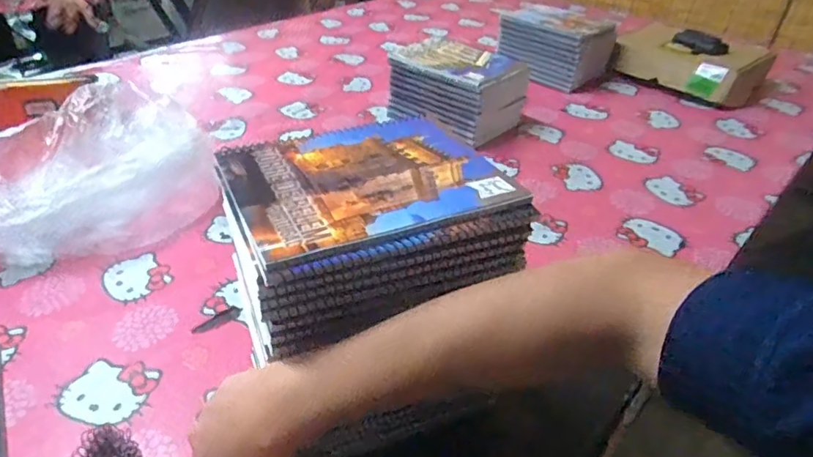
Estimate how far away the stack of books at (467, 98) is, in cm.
97.5
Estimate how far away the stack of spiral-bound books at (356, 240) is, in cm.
41.7
